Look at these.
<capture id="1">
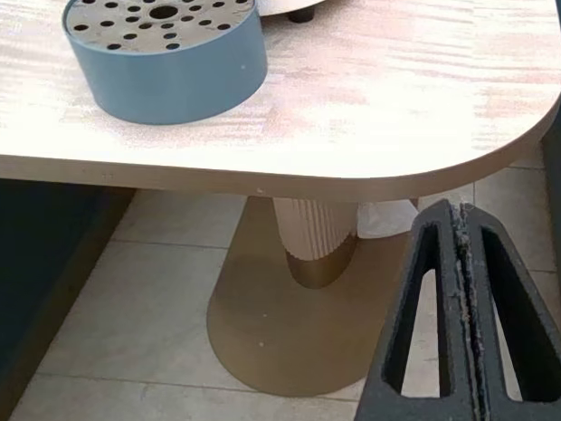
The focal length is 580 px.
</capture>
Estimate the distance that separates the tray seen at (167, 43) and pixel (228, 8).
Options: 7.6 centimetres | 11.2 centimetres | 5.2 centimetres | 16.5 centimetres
5.2 centimetres
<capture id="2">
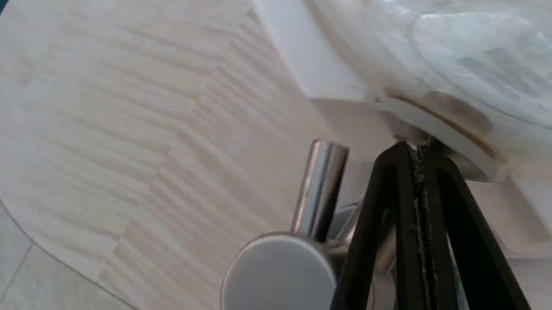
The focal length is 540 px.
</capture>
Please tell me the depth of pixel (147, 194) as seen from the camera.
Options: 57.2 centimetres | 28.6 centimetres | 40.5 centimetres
40.5 centimetres
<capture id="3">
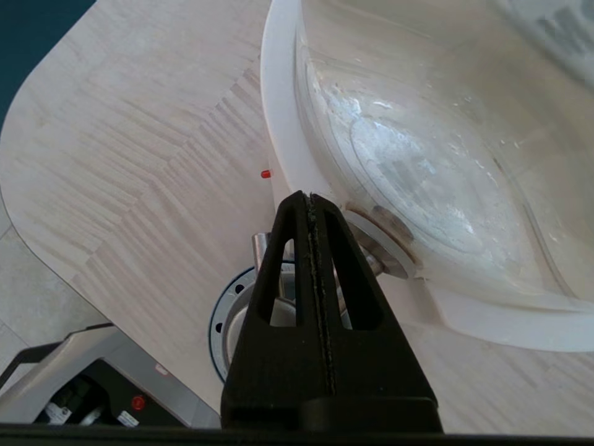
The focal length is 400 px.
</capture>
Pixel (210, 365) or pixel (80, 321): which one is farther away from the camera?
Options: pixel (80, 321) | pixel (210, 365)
pixel (80, 321)
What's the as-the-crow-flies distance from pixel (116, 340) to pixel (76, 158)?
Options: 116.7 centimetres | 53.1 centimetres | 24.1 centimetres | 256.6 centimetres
53.1 centimetres
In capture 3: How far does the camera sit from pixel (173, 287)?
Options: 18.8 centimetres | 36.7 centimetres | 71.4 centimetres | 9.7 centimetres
36.7 centimetres
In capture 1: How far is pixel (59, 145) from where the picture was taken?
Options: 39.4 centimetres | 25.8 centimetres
39.4 centimetres
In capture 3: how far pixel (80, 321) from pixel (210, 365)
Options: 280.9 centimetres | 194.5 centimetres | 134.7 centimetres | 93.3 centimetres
93.3 centimetres
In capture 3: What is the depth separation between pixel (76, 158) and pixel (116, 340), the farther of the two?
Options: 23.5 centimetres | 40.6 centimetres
40.6 centimetres
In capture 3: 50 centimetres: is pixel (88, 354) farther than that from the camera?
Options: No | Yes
Yes
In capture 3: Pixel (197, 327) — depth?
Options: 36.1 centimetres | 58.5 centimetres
36.1 centimetres
